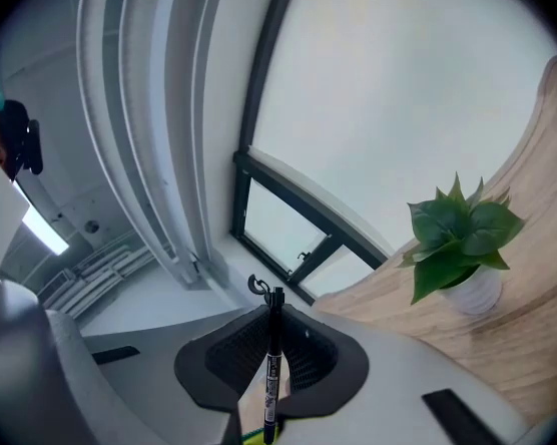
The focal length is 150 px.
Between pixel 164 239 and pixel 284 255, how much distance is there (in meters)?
1.942

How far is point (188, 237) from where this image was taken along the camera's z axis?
1.510 metres

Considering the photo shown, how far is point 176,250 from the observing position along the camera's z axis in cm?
142.8

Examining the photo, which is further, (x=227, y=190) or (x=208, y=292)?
(x=208, y=292)

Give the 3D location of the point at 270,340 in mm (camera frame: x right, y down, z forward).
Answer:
(-6, 91, 98)

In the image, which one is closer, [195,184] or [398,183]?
[398,183]

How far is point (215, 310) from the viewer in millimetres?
1891

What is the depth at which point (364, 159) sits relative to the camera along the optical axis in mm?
637

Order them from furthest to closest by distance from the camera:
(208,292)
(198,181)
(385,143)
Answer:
1. (208,292)
2. (198,181)
3. (385,143)

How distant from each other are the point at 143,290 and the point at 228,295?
1.450m

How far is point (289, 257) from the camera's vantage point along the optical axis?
1387mm

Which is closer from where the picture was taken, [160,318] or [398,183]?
[398,183]

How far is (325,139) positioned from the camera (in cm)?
70.4

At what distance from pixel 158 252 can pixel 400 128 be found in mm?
1926

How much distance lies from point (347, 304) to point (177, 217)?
4.613 feet

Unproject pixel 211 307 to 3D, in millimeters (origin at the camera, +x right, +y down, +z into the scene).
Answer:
(-973, 1226, 1905)

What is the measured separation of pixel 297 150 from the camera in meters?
0.833

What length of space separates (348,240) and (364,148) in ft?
1.559

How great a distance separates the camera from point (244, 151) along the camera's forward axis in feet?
3.343

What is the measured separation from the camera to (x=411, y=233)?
24.91 inches

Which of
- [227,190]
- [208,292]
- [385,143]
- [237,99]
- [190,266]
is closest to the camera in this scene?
[385,143]

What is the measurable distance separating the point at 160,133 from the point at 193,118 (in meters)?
0.218

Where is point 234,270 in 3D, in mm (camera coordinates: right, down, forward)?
(-450, 490, 1481)
